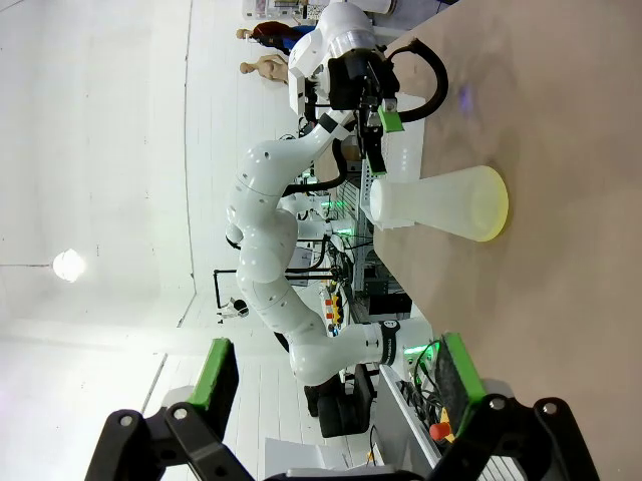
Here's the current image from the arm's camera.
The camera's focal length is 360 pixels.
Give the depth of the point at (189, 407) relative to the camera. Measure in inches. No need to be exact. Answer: The camera is 4 inches from the point at (189, 407).
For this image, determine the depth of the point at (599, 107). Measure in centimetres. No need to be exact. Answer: Roughly 26 centimetres from the viewpoint.
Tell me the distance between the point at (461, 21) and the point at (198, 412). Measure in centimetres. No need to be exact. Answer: Somewhere around 63 centimetres.
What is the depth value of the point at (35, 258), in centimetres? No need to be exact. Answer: Looks like 383 centimetres.
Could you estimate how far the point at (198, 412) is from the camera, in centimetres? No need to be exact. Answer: About 9 centimetres.
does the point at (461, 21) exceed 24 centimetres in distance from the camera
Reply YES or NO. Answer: YES
